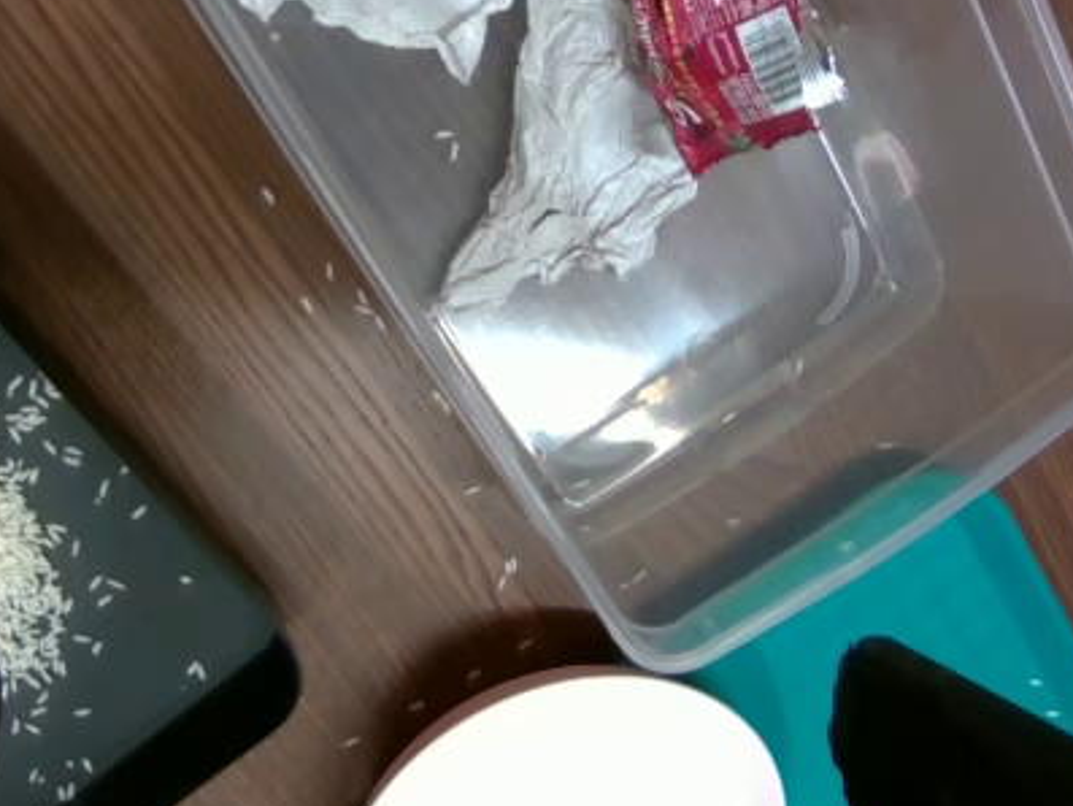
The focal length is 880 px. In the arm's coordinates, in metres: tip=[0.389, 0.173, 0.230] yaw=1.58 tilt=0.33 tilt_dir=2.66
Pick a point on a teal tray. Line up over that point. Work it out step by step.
Teal tray: pixel (960, 599)
Spot straight below the gripper: (315, 342)
Offset right in the picture ~ 0.279 m
Offset up in the picture ~ -0.115 m
Picture right, in the arm's axes = (cos(yaw), sin(yaw)) = (cos(1.58), sin(1.58)) = (-0.009, 1.000)
Picture up, in the arm's axes = (-sin(yaw), cos(yaw)) = (-1.000, -0.009)
Move = offset right * picture right + offset up * picture up = 0.279 * (-0.009, 1.000) + (-0.115) * (-1.000, -0.009) = (0.112, 0.280) m
Target = tip + move = (0.389, 0.173) + (0.112, 0.280) = (0.501, 0.453) m
Length of the move = sqrt(0.112**2 + 0.280**2) = 0.302 m
Already lined up (within 0.02 m)? 0.302 >= 0.02, so no
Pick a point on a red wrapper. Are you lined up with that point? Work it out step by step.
Red wrapper: pixel (720, 6)
Spot straight below the gripper: (315, 342)
Offset right in the picture ~ 0.127 m
Offset up in the picture ~ 0.115 m
Picture right, in the arm's axes = (cos(yaw), sin(yaw)) = (cos(1.58), sin(1.58)) = (-0.009, 1.000)
Picture up, in the arm's axes = (-sin(yaw), cos(yaw)) = (-1.000, -0.009)
Move = offset right * picture right + offset up * picture up = 0.127 * (-0.009, 1.000) + 0.115 * (-1.000, -0.009) = (-0.116, 0.126) m
Target = tip + move = (0.389, 0.173) + (-0.116, 0.126) = (0.273, 0.299) m
Length of the move = sqrt((-0.116)**2 + 0.126**2) = 0.171 m
Lined up (within 0.02 m)? 0.171 >= 0.02, so no
